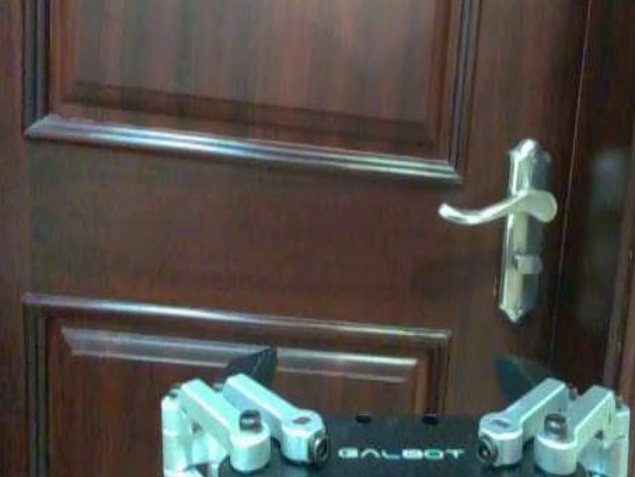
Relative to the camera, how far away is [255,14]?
446mm

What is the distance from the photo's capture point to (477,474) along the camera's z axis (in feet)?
0.381

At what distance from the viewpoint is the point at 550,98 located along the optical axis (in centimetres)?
44.3

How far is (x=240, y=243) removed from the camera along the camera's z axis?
0.474 metres

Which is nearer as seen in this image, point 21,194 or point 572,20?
point 572,20

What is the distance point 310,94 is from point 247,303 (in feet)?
0.568

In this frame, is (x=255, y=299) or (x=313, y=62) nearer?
(x=313, y=62)

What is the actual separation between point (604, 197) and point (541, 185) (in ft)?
0.206

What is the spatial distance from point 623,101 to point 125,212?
1.570 feet

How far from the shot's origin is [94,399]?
1.653 ft

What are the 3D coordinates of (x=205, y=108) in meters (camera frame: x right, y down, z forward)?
(-0.110, -0.097, 0.460)

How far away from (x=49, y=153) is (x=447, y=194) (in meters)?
0.397

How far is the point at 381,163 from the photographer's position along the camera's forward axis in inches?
18.04

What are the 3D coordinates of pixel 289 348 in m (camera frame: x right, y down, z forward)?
(-0.028, 0.086, 0.487)

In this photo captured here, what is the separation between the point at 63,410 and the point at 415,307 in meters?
0.376

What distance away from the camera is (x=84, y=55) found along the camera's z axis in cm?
45.8

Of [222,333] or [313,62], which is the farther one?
[222,333]

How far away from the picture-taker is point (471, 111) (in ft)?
1.473

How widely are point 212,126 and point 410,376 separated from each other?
28.2 cm

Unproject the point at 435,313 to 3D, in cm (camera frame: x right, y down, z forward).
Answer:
(12.6, 5.9, 47.6)

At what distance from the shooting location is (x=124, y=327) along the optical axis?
0.490 meters
